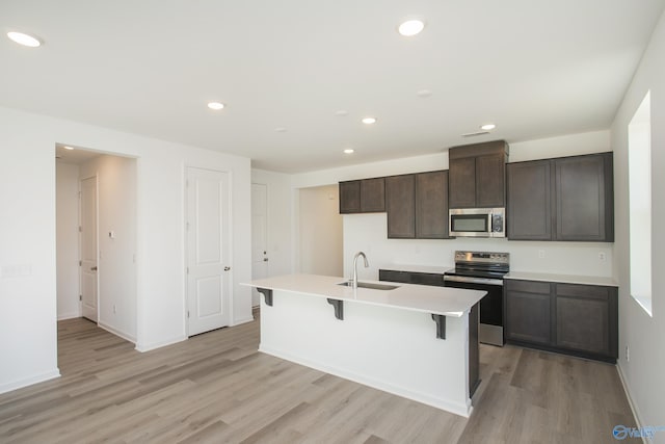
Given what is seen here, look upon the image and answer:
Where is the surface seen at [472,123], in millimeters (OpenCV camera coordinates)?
(1455, -1028, 3588)

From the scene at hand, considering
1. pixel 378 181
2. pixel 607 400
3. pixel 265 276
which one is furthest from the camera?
pixel 265 276

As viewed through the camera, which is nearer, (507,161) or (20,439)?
(20,439)

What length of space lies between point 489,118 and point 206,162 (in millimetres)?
3553

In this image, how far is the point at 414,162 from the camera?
17.6ft

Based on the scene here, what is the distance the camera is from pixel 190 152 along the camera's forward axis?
4.55 meters

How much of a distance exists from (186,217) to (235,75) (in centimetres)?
259

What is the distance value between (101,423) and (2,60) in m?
2.59

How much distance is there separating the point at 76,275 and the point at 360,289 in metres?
5.05

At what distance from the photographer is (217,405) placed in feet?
9.25

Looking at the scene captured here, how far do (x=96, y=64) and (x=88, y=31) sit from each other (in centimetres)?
45

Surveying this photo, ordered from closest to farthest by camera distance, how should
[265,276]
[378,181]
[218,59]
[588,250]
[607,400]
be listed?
[218,59], [607,400], [588,250], [378,181], [265,276]

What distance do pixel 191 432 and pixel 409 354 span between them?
5.80 ft

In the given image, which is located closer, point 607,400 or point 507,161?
point 607,400

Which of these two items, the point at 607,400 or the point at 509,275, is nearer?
the point at 607,400

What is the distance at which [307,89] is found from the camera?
2.71 meters

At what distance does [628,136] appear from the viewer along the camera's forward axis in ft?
9.23

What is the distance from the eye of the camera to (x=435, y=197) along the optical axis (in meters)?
4.82

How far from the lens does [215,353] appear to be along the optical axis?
400cm

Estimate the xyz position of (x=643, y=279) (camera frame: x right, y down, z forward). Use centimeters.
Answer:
(250, 46, 277)

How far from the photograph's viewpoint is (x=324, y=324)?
11.5 ft

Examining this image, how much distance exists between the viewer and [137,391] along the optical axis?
307cm

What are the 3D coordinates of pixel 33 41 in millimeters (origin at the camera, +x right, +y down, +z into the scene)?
(-1710, -1035, 1973)
